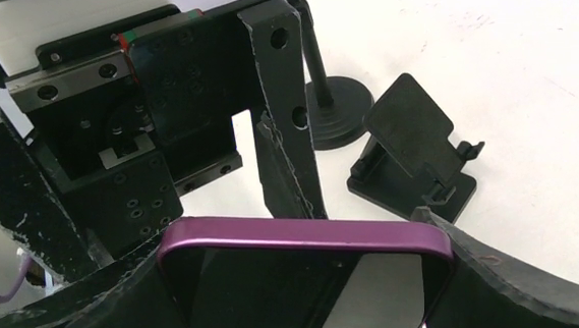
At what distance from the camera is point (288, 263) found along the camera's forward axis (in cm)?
10.0

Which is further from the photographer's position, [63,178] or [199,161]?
[199,161]

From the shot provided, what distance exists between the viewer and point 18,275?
497 mm

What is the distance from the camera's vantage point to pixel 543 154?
1.388 feet

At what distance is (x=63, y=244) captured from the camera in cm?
15.5

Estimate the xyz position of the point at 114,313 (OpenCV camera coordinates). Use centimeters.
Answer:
(-2.9, 2.5, 7.4)

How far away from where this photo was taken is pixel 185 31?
15.0cm

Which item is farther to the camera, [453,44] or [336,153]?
[453,44]

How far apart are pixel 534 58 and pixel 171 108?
0.493 m

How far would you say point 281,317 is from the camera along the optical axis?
0.110 meters

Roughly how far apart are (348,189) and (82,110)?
0.332m

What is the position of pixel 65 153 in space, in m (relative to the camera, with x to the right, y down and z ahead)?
(-0.082, -0.004, 0.166)

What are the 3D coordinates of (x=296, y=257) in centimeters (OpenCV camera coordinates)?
(0.2, 2.1, 9.9)

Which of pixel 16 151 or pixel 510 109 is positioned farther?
pixel 510 109

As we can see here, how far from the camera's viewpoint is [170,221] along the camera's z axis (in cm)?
19.7

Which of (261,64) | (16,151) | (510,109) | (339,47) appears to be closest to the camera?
(16,151)

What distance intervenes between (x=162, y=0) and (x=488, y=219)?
1.140 feet

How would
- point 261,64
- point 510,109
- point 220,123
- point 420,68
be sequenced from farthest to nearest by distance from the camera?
1. point 420,68
2. point 510,109
3. point 220,123
4. point 261,64

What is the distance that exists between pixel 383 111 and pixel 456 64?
238mm

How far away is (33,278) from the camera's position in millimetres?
497

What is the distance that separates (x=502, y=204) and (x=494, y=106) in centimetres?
13.2

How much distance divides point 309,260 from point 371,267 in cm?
1.5

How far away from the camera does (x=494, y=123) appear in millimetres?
464
